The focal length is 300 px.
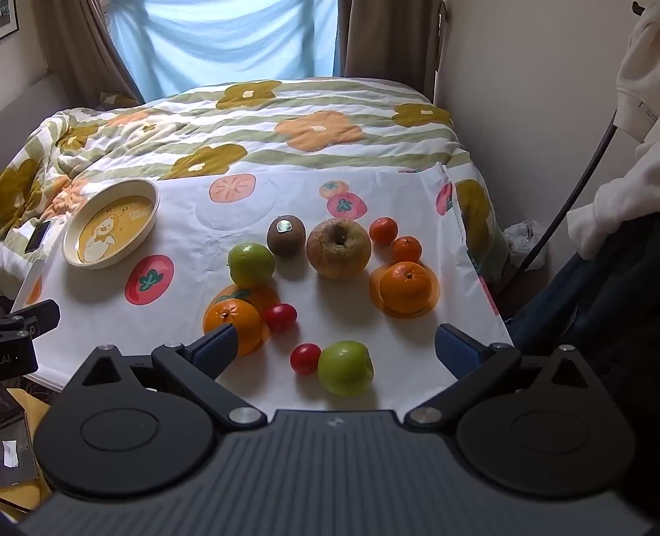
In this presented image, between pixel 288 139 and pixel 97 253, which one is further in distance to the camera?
pixel 288 139

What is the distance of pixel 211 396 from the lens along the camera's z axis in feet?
0.20

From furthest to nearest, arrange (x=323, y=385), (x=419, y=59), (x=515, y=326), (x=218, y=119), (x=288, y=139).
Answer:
(x=419, y=59) > (x=218, y=119) > (x=288, y=139) > (x=515, y=326) > (x=323, y=385)

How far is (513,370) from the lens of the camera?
0.236ft

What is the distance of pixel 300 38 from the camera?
53.49 inches

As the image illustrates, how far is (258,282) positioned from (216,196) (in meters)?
0.21

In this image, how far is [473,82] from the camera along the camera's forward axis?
1019 mm

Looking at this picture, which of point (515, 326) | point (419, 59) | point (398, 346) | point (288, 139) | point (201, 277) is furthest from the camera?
point (419, 59)

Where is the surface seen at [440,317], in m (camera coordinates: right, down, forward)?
(0.125, 0.075, 0.339)

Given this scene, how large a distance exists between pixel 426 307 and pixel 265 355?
191 millimetres

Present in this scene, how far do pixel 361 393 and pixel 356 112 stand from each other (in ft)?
3.35

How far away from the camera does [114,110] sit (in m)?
1.18

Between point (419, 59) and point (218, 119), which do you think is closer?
point (218, 119)

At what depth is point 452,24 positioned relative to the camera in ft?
3.41

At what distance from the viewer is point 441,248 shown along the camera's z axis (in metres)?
0.40

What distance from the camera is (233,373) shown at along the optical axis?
29.4 centimetres

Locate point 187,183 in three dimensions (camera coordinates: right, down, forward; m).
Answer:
(-0.263, -0.125, 0.501)

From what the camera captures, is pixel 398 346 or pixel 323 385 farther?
pixel 398 346

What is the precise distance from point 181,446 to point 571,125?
3.006ft

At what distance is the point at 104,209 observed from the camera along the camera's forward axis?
44.9 cm

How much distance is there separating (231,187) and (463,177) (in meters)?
0.59

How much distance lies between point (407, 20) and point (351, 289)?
1469 millimetres

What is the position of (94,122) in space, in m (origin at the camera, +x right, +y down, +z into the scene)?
(-1.168, -0.640, 1.061)
